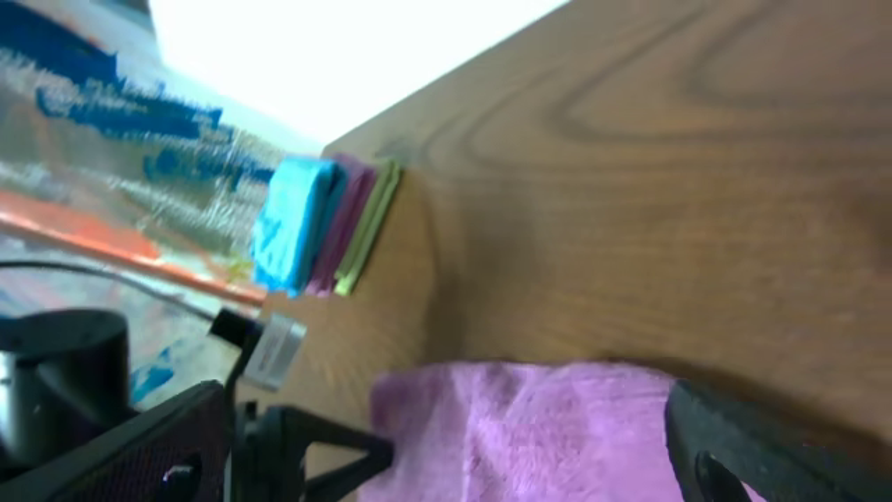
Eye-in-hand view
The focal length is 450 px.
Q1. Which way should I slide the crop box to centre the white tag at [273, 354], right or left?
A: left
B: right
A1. A

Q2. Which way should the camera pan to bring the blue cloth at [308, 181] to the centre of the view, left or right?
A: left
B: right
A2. A

